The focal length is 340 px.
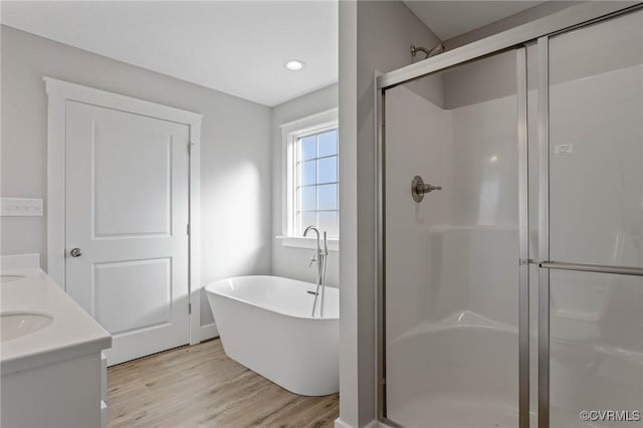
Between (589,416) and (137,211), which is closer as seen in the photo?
(589,416)

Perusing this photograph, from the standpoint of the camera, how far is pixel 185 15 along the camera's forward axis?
2105mm

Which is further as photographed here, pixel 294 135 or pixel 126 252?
pixel 294 135

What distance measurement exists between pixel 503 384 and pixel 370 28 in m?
2.05

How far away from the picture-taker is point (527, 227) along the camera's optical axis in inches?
53.5

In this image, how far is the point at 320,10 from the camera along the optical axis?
205cm

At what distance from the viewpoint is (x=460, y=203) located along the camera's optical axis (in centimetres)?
216

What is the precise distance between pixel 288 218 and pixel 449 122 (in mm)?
1997

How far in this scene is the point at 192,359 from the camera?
278 centimetres

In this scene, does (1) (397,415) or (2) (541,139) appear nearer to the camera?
(2) (541,139)

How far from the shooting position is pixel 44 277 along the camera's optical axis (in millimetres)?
1558

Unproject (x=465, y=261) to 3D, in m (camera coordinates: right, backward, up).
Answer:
(0.92, -2.16, -0.30)

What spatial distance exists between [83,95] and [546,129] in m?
2.94

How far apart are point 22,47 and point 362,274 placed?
270 centimetres

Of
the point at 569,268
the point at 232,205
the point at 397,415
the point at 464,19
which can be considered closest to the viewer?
the point at 569,268

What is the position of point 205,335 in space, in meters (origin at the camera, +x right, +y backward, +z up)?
(-1.09, -3.19, -1.14)

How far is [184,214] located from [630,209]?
3002 millimetres

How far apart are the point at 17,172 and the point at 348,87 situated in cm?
225

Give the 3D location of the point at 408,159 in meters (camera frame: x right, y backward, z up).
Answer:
(0.50, -1.94, 0.31)

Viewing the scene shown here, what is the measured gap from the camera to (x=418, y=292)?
2020 millimetres

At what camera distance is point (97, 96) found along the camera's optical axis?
258 centimetres

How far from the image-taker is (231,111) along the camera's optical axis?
3434 millimetres

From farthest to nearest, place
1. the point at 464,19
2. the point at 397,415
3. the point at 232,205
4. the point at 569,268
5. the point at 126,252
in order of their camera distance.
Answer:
the point at 232,205 → the point at 126,252 → the point at 464,19 → the point at 397,415 → the point at 569,268
